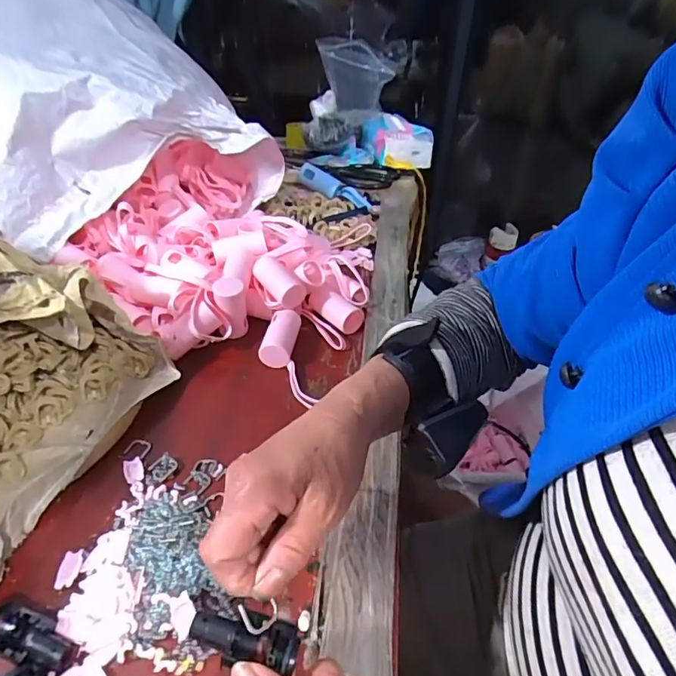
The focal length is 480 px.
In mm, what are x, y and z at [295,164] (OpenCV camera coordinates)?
(-71, -292, 810)

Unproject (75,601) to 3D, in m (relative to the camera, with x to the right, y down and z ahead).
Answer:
(-0.169, 0.170, 0.313)

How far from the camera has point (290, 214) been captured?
0.742m

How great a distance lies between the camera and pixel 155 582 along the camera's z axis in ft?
1.033

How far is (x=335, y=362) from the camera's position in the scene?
49.8 cm

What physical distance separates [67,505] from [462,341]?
32.1 cm

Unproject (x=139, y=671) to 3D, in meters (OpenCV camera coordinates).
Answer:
(-0.118, 0.199, 0.287)

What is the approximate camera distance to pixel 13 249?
533 mm

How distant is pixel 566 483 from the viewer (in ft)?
0.714

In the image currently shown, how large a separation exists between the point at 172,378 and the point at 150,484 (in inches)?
4.34

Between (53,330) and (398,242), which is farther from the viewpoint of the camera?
(398,242)

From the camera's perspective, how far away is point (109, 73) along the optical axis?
558 millimetres

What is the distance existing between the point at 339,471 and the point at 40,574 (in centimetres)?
23.6

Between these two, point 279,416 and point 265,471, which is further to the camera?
point 279,416

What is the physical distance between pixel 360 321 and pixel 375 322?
0.017m

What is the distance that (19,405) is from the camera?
427 mm

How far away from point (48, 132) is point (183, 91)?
0.166 meters

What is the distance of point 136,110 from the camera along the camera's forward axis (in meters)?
0.547

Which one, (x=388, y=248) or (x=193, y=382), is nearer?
(x=193, y=382)

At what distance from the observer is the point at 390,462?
377mm

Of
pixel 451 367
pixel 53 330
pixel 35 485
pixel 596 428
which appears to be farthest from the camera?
pixel 53 330

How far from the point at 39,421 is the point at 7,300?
0.107m

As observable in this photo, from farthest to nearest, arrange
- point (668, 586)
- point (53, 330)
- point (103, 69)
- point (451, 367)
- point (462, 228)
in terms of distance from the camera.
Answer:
point (462, 228)
point (103, 69)
point (53, 330)
point (451, 367)
point (668, 586)
